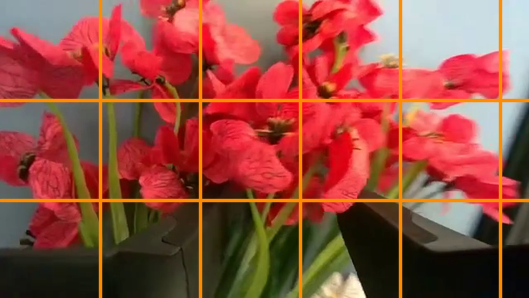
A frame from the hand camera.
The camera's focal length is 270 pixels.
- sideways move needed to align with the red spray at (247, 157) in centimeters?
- Left: 1.5 centimeters
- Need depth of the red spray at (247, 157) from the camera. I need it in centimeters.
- ~7.2 centimeters
